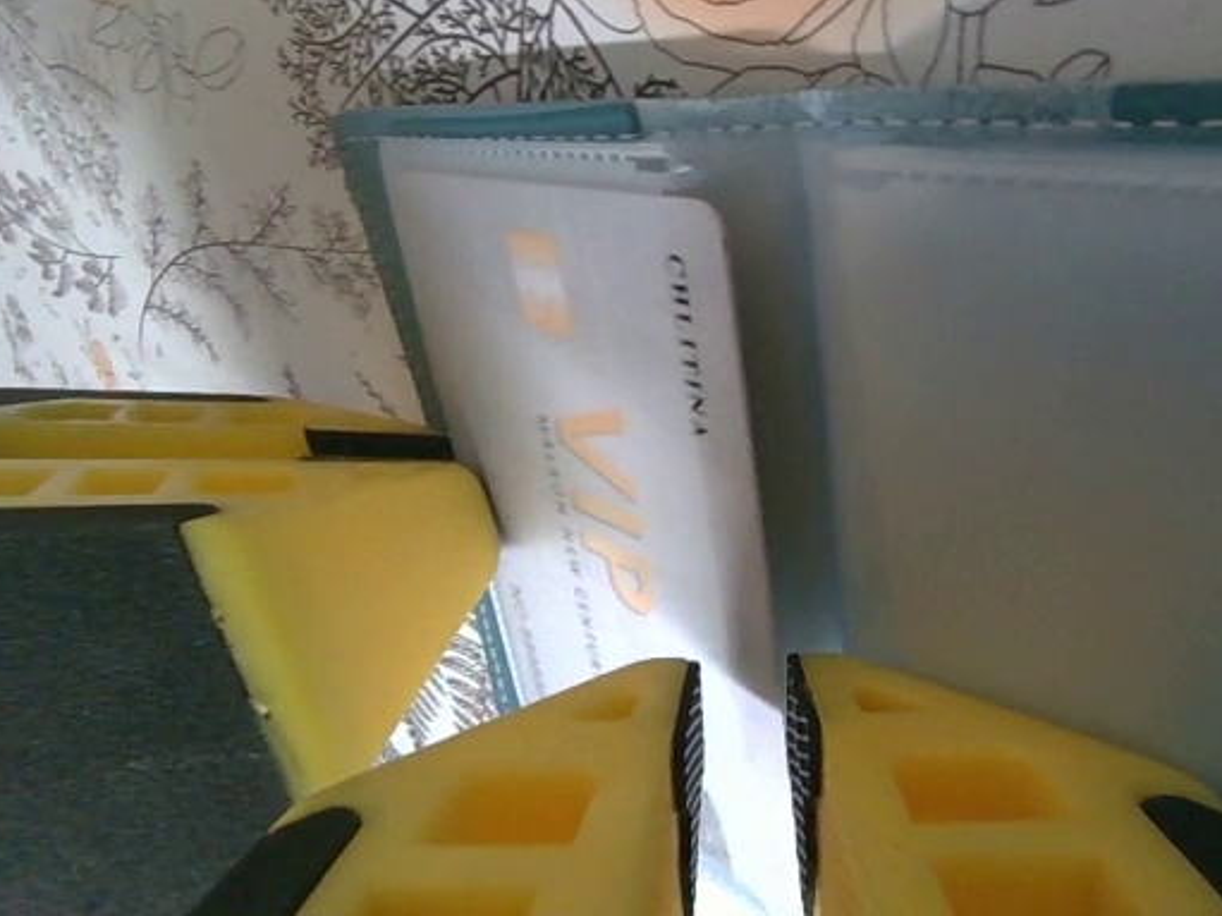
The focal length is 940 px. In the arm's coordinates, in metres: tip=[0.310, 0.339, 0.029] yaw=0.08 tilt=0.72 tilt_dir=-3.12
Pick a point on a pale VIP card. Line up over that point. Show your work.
Pale VIP card: pixel (596, 489)
Where the gripper would land: (750, 693)
Offset right in the image ≈ -0.024 m
Offset up in the image ≈ 0.014 m
Image right, in the arm's axes = (cos(yaw), sin(yaw)) = (cos(0.08), sin(0.08)) = (0.997, 0.080)
Image up, in the arm's axes = (-sin(yaw), cos(yaw)) = (-0.080, 0.997)
Move = offset right * image right + offset up * image up = -0.024 * (0.997, 0.080) + 0.014 * (-0.080, 0.997) = (-0.025, 0.012) m
Goal = tip + move = (0.310, 0.339) + (-0.025, 0.012) = (0.285, 0.351) m
Distance to move = sqrt((-0.025)^2 + 0.012^2) = 0.028 m
Lined up before moving (within 0.02 m)? 0.028 >= 0.02, so no
